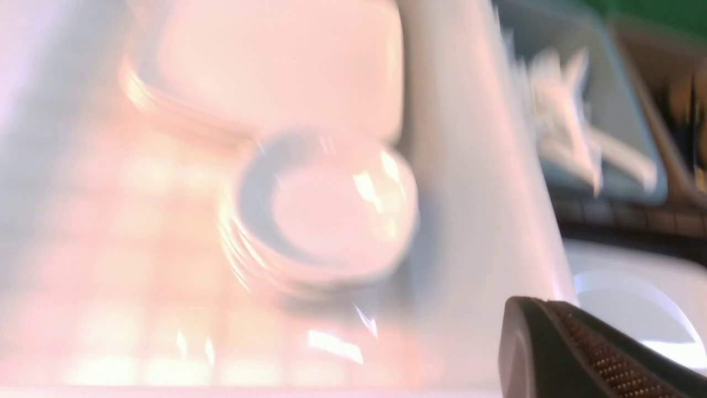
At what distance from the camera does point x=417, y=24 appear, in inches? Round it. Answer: 22
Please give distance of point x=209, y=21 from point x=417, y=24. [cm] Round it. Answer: 23
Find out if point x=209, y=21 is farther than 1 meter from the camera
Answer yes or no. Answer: no
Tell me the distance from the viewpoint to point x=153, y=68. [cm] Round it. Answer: 40
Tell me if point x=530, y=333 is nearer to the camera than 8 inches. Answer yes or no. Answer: yes
